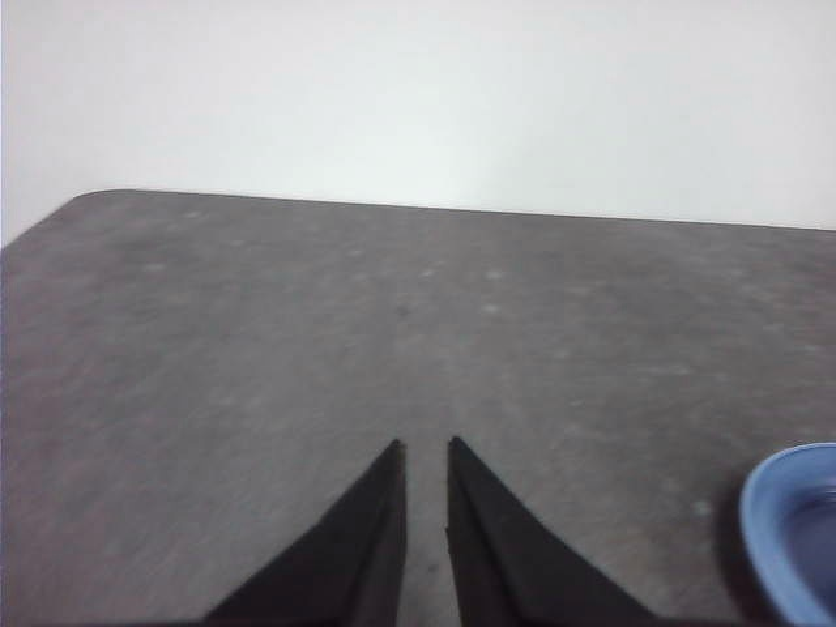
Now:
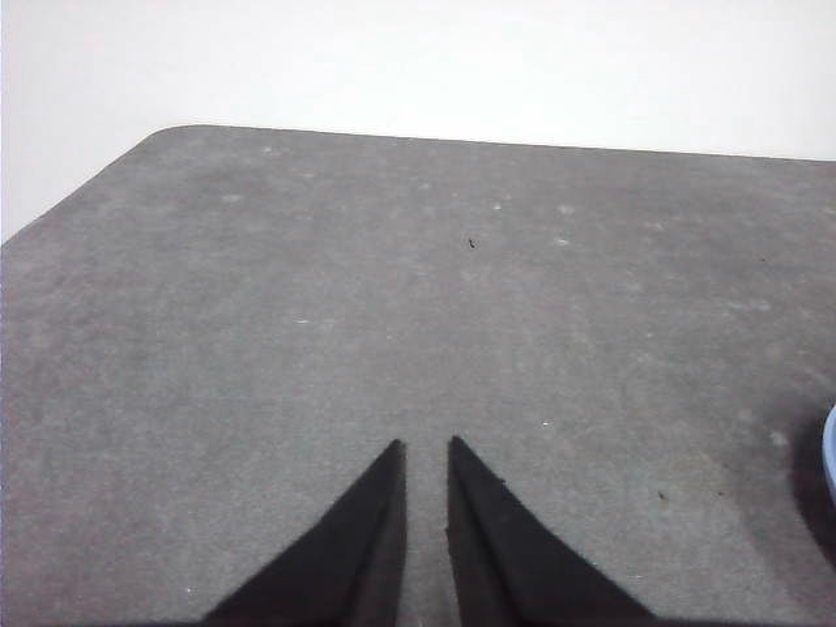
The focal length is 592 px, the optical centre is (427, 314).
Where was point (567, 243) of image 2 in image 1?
[496, 310]
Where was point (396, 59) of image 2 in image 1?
[327, 128]
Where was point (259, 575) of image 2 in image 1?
on the gripper
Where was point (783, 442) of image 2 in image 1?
[706, 510]
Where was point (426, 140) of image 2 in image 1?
[358, 205]
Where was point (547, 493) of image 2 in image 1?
hidden
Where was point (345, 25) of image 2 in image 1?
[275, 95]
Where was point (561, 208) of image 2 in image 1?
[489, 274]
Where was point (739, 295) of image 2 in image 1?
[659, 360]
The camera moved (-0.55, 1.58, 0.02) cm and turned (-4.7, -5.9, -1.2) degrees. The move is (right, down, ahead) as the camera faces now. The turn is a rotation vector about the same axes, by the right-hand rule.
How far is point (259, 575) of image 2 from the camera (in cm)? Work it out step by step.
Same point in image 1: it moves with the camera, so can't triangulate
Estimated depth ≈ 7.5 cm
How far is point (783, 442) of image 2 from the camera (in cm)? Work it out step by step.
Same point in image 1: (706, 510)
Lens distortion: small
Without the rotation = (706, 510) rotated by (4.7, 5.9, 1.2) degrees = (773, 473)
Parallax in y = 473 - 442 = 31 px
Pixels from centre = 473 - 314 = 159 px
Depth = (focal length × move down - pixels from centre × move ahead) / parallax = (592 × 1.58 - 159 × 0.02) / 31 = (935.36 - 3.18) / 31 = 932.18 / 31 = 30.1 cm
